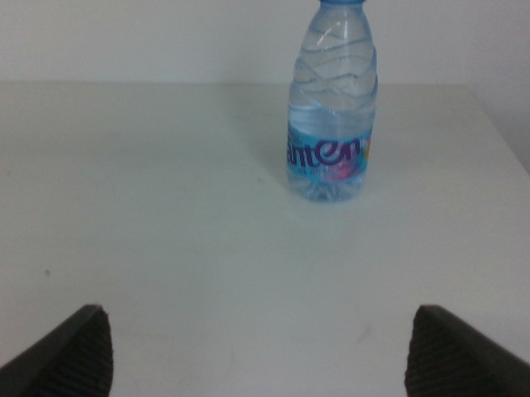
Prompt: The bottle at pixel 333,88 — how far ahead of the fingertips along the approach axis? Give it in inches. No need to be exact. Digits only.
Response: 10

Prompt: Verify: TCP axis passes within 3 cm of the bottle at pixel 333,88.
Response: no

